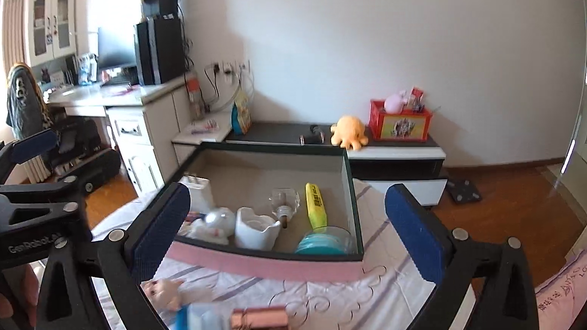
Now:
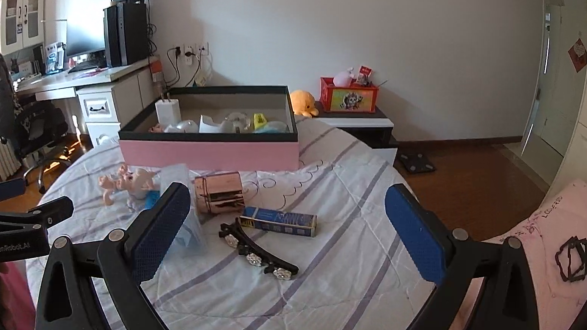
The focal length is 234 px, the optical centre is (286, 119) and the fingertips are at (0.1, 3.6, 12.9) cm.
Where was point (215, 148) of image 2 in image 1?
[256, 262]
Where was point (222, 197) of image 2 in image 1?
out of view
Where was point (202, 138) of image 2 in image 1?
[239, 252]
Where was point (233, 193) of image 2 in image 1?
out of view
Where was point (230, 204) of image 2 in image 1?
out of view
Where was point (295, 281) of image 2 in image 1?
out of view
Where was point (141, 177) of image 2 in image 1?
[167, 293]
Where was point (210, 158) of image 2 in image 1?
[251, 268]
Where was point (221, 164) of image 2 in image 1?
[263, 273]
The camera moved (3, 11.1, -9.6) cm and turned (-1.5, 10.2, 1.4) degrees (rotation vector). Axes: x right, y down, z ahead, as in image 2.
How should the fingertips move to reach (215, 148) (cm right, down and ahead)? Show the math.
In image 1: (256, 262)
Lens distortion: too large to triangulate
Depth by eye ≈ 30.9 cm
Right of the camera ≈ -9.7 cm
Down from the camera ≈ 4.0 cm
From the fingertips = (right, down, depth) − fingertips = (-9.7, 4.0, 30.9) − (0.1, 3.6, 12.9) = (-9.8, 0.4, 18.0) cm
Between the fingers? no
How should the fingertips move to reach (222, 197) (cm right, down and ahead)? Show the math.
In image 1: out of view, so can't triangulate
Depth by eye ≈ 23.5 cm
Right of the camera ≈ -6.8 cm
Down from the camera ≈ 8.4 cm
From the fingertips = (right, down, depth) − fingertips = (-6.8, 8.4, 23.5) − (0.1, 3.6, 12.9) = (-6.9, 4.8, 10.6) cm
Between the fingers? no
